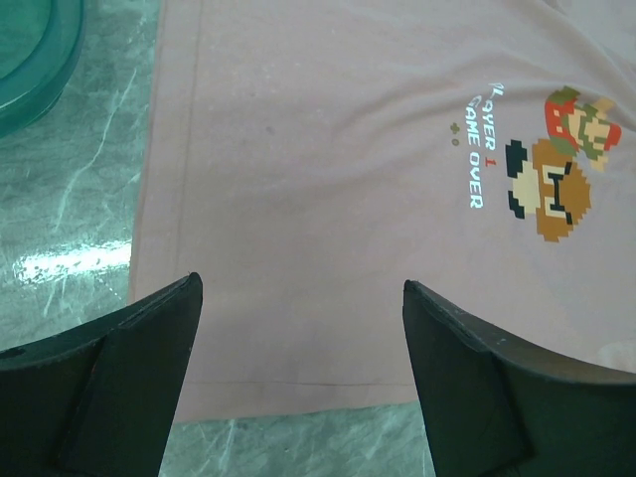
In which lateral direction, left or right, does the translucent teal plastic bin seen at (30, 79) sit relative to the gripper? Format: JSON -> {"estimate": "left"}
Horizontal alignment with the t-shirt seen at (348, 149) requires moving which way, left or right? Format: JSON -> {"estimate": "right"}
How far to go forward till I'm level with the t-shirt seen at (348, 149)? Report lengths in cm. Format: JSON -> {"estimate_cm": 19}
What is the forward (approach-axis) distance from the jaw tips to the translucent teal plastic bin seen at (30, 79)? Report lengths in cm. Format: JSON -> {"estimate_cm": 11}
